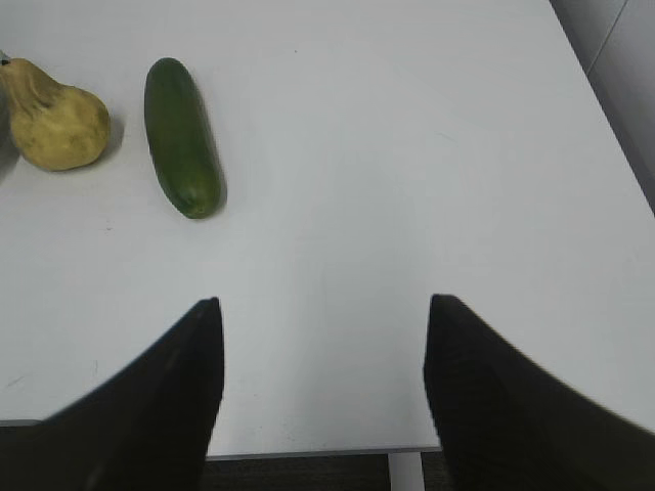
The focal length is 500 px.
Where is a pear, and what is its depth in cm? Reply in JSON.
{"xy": [56, 123], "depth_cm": 38.0}
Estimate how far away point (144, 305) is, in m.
0.357
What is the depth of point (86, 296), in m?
0.360
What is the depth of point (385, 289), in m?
0.365
